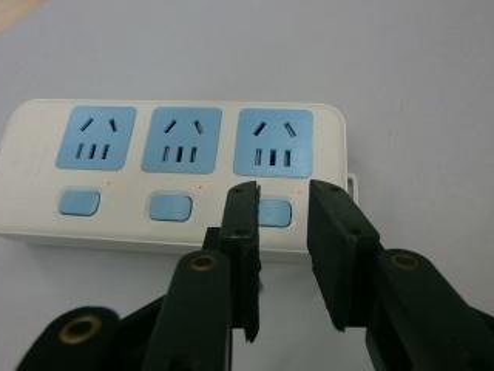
the blue button near <79, 201> width across: 1cm
the blue button near <79, 201> depth value: 15cm
